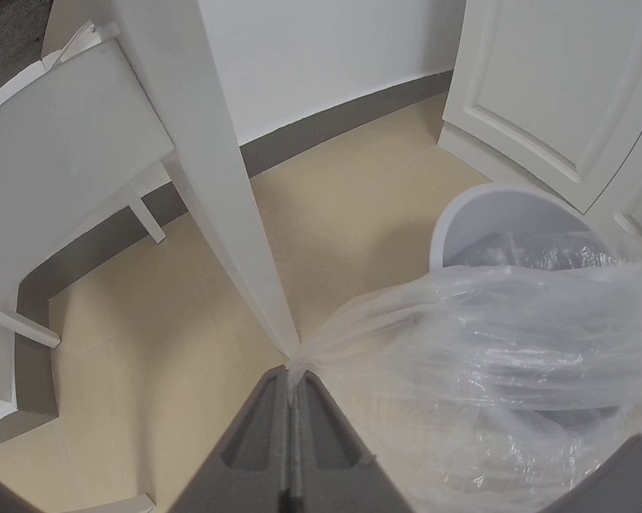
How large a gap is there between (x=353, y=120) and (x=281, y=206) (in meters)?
0.364

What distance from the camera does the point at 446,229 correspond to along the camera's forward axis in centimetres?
18.9

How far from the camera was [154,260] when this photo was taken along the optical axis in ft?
1.498

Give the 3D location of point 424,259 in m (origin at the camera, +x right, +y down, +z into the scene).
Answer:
(0.192, 0.006, 0.458)

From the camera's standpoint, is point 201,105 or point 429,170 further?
point 429,170

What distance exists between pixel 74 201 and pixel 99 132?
21mm

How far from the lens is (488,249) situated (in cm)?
23.8

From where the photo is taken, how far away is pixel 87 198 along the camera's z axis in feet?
0.175

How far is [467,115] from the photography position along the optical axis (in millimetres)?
508

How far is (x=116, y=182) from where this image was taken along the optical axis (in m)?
0.059

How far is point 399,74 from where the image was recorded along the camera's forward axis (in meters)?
0.656

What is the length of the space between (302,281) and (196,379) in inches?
9.27

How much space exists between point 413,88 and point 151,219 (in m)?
0.880

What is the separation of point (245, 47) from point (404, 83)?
54.8 cm

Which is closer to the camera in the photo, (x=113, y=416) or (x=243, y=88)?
(x=113, y=416)

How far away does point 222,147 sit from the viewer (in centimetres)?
8.7

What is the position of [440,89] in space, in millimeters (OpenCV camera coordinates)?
(485, -639, 832)

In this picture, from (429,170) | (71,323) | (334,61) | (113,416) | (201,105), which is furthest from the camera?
(429,170)

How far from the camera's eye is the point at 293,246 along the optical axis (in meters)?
0.474

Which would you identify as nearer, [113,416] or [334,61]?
[113,416]

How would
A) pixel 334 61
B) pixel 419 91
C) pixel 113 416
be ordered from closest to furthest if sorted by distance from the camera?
pixel 113 416, pixel 334 61, pixel 419 91

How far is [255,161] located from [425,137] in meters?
0.492

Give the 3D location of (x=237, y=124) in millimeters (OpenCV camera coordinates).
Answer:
(-172, -280, 475)
